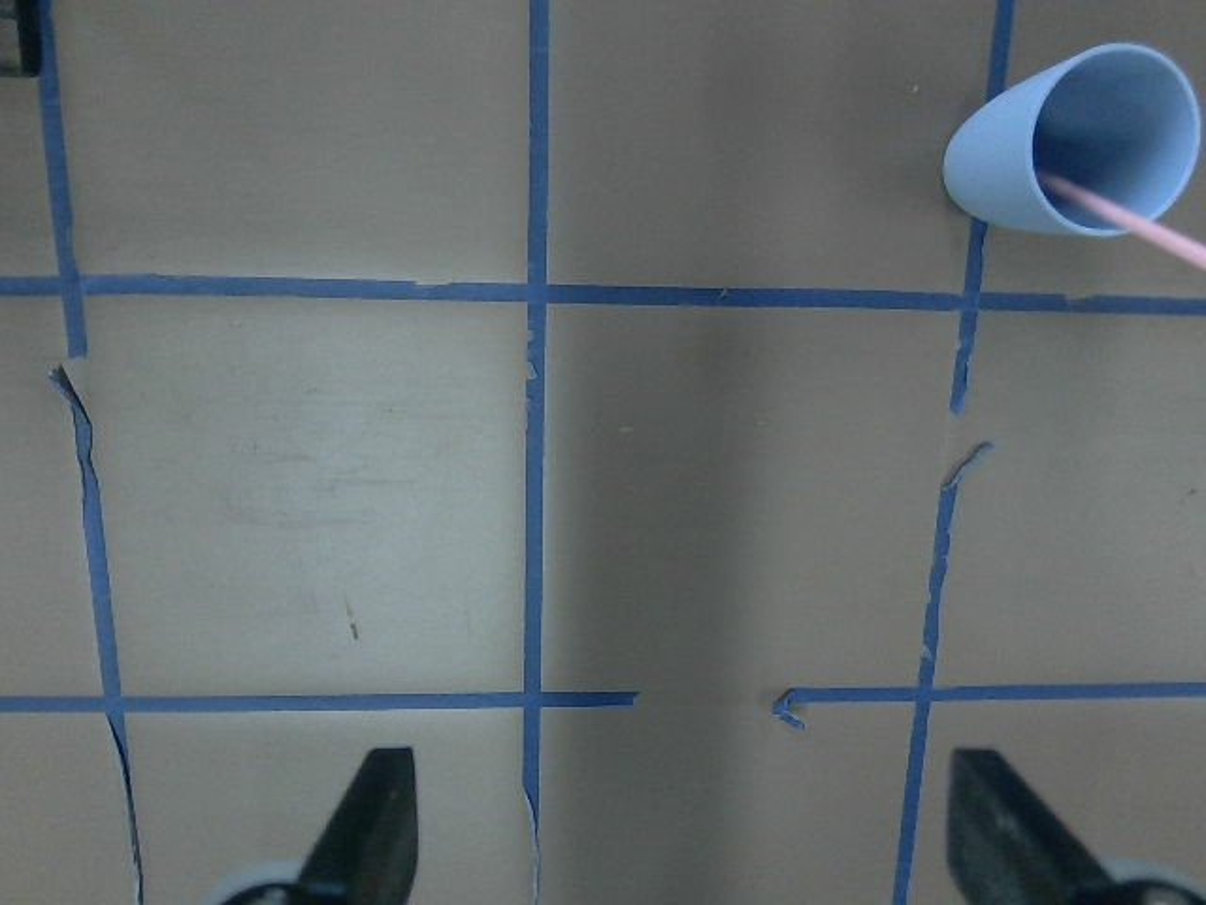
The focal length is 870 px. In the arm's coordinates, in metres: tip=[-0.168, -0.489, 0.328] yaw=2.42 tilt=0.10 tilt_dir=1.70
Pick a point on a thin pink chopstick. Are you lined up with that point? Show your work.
Thin pink chopstick: pixel (1137, 225)
Where the gripper would land: (588, 452)
Error right in the picture ≈ 0.237 m
Error up in the picture ≈ 0.112 m
Picture right, in the arm's axes = (cos(yaw), sin(yaw)) = (cos(2.42), sin(2.42)) = (-0.751, 0.661)
Picture up, in the arm's axes = (-sin(yaw), cos(yaw)) = (-0.661, -0.751)
Move = error right · picture right + error up · picture up = 0.237 · (-0.751, 0.661) + 0.112 · (-0.661, -0.751) = (-0.252, 0.073) m
New position = tip + move = (-0.168, -0.489) + (-0.252, 0.073) = (-0.420, -0.416) m
Distance to move = √((-0.252)² + 0.073²) = 0.262 m
Lined up (within 0.02 m)? 0.262 ≥ 0.02, so no
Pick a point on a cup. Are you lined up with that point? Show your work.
Cup: pixel (1107, 121)
Where the gripper would land: (588, 452)
Error right in the picture ≈ 0.249 m
Error up in the picture ≈ 0.163 m
Picture right, in the arm's axes = (cos(yaw), sin(yaw)) = (cos(2.42), sin(2.42)) = (-0.751, 0.661)
Picture up, in the arm's axes = (-sin(yaw), cos(yaw)) = (-0.661, -0.751)
Move = error right · picture right + error up · picture up = 0.249 · (-0.751, 0.661) + 0.163 · (-0.661, -0.751) = (-0.295, 0.042) m
New position = tip + move = (-0.168, -0.489) + (-0.295, 0.042) = (-0.463, -0.447) m
Distance to move = √((-0.295)² + 0.042²) = 0.298 m
Lined up (within 0.02 m)? 0.298 ≥ 0.02, so no
